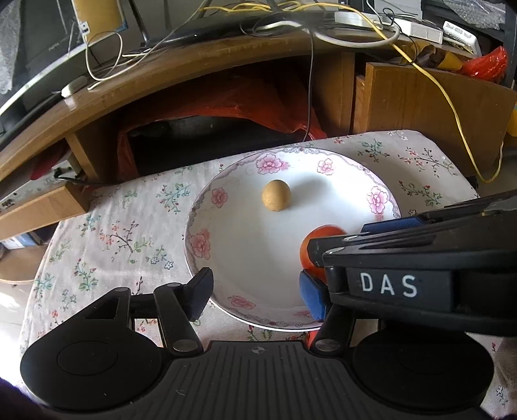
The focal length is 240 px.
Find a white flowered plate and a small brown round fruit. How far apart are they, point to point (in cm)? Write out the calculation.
White flowered plate: pixel (250, 245), depth ~ 21.1 cm
Small brown round fruit: pixel (275, 193), depth ~ 21.6 cm
Offset in the image plane ~ 5.1 cm
Depth offset = 21.6 - 21.1 = 0.5 cm
Straight-line distance = sqrt(offset in the image plane**2 + depth offset**2) = sqrt(5.1**2 + 0.5**2) = 5.1 cm
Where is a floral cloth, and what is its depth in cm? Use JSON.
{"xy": [128, 241], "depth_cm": 24.3}
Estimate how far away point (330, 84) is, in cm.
36.8
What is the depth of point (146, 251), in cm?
23.1
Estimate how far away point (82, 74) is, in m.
0.459
